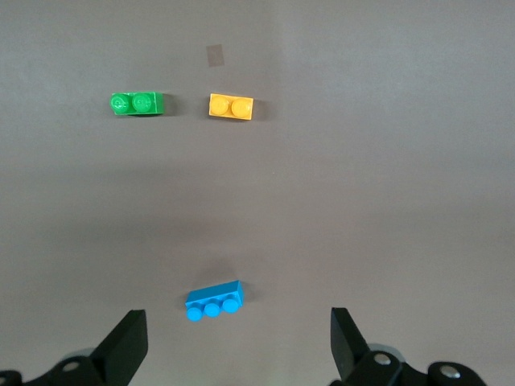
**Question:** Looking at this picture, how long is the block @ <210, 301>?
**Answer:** About 10.1 cm.

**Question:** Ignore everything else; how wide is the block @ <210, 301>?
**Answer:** Roughly 5.2 cm.

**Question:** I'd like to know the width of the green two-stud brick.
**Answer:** Close to 3.1 cm.

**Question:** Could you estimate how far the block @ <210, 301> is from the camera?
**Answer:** The block @ <210, 301> sits about 54.0 cm away.

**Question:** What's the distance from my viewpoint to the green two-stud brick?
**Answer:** About 43.5 cm from the camera.

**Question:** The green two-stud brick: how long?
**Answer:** 7.2 cm end to end.

